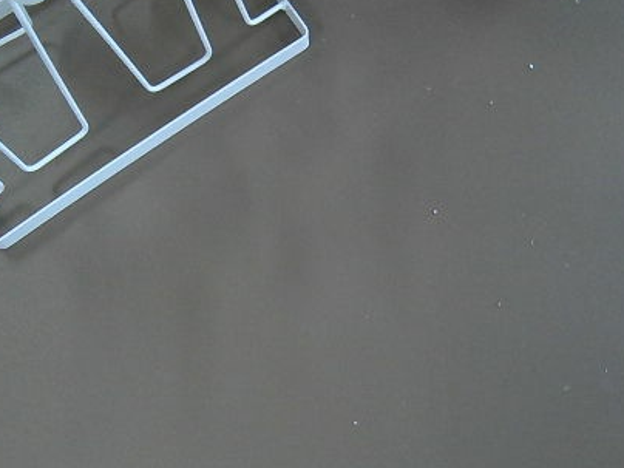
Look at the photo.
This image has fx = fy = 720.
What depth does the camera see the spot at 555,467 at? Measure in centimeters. Approximately 39.2 cm
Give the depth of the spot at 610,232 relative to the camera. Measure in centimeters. Approximately 42.2 cm
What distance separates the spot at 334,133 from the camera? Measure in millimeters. Approximately 440 mm
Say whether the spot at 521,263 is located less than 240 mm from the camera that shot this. No
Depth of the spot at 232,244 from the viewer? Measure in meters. Approximately 0.426 m
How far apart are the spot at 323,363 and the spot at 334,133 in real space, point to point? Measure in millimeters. Approximately 139 mm
